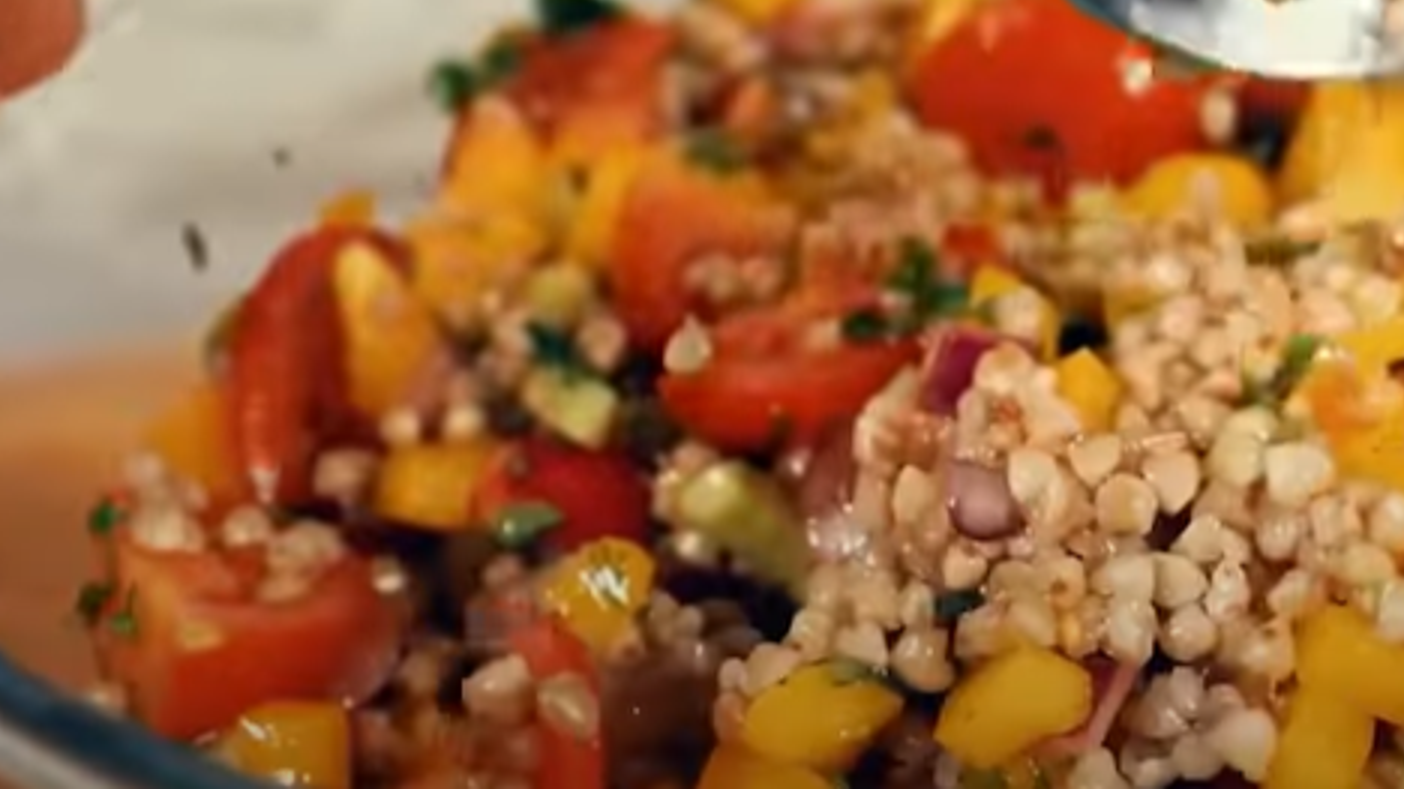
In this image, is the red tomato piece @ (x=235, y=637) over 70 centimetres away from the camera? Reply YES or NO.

NO

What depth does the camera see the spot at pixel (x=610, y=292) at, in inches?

It's 14.0 inches away.

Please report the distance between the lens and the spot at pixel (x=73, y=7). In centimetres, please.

Maybe 35.2 centimetres.

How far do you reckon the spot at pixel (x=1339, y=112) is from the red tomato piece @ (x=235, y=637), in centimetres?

About 10.2 centimetres apart.

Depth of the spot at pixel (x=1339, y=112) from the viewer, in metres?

Looks like 0.351 metres.

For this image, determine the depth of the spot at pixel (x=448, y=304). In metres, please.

The camera is 0.356 metres from the spot at pixel (x=448, y=304).

